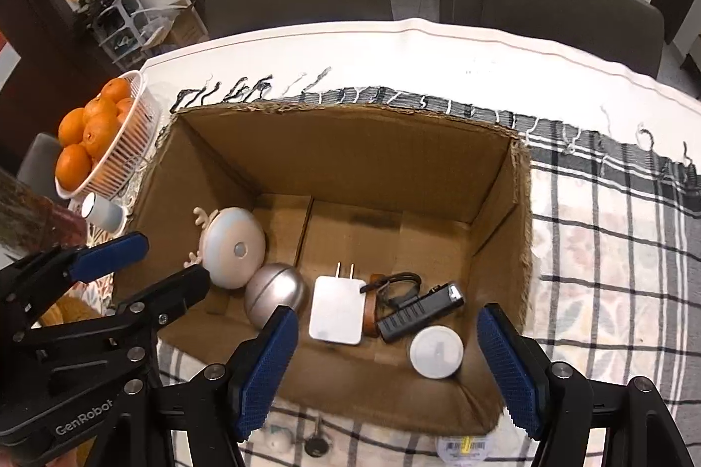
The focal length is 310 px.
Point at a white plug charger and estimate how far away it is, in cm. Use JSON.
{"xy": [336, 309], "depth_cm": 24.5}
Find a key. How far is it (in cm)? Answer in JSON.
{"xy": [316, 439], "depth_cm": 22.8}
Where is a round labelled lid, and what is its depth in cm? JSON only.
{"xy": [464, 449], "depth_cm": 20.5}
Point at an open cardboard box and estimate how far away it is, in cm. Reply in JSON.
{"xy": [352, 155], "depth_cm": 20.3}
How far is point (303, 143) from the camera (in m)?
0.199
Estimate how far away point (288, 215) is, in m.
0.291
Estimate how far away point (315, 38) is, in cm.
41.4
